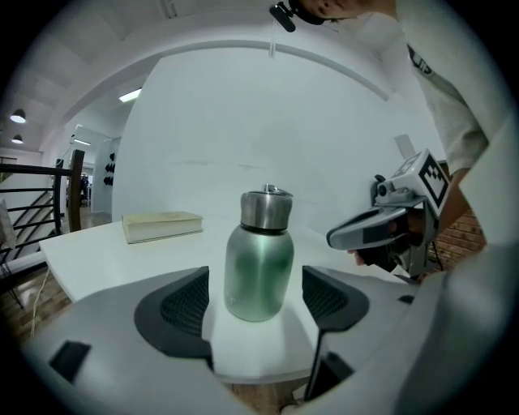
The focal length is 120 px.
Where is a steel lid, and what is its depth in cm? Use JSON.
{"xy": [268, 208], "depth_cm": 10.4}
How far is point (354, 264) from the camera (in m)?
0.255
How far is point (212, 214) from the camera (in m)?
0.647
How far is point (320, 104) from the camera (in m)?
0.641
